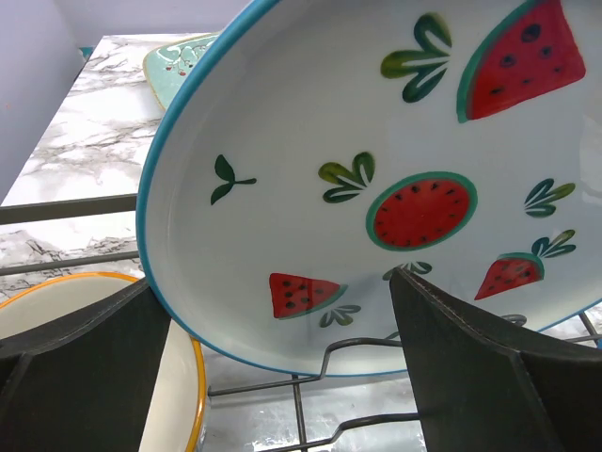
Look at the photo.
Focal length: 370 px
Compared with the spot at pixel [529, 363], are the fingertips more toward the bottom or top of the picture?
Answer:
top
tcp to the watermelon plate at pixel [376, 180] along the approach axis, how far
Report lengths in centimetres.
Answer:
1.2 centimetres
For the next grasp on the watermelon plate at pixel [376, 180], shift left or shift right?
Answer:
right
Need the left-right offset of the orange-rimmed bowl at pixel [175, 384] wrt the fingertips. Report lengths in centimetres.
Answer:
left 4.4 centimetres
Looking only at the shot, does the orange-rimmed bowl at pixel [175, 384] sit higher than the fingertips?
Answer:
no
